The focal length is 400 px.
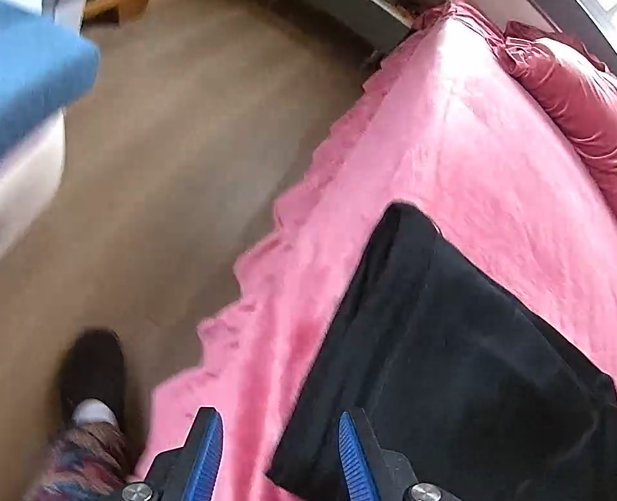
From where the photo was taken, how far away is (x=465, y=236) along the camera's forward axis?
32.4cm

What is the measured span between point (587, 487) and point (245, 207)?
731 millimetres

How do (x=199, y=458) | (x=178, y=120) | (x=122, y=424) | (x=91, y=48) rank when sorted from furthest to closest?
(x=178, y=120) > (x=122, y=424) > (x=91, y=48) > (x=199, y=458)

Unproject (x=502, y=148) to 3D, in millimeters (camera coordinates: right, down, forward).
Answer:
(262, -146, 484)

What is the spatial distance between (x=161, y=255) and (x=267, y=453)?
54.3 centimetres

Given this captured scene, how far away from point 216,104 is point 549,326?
0.851 m

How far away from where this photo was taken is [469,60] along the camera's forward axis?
683 millimetres

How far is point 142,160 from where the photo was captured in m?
0.719

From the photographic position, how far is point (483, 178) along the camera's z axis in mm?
400

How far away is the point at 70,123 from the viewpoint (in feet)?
2.194

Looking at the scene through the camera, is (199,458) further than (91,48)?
No

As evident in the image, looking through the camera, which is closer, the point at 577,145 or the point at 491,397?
the point at 491,397

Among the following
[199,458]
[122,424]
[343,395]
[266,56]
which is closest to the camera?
[199,458]

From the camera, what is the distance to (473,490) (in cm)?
17.2

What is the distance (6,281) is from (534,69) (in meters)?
1.234

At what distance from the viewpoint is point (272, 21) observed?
1.274 metres

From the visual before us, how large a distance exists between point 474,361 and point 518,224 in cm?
24.1

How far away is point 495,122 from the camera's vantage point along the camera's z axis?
53.2 centimetres

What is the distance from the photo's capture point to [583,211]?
62.1 cm

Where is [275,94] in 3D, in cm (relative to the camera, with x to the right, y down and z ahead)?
(-8.5, -43.3, 103.8)

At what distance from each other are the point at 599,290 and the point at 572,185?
0.266m

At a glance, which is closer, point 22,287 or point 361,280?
point 361,280

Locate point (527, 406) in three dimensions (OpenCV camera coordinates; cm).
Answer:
(15.0, 9.8, 22.2)
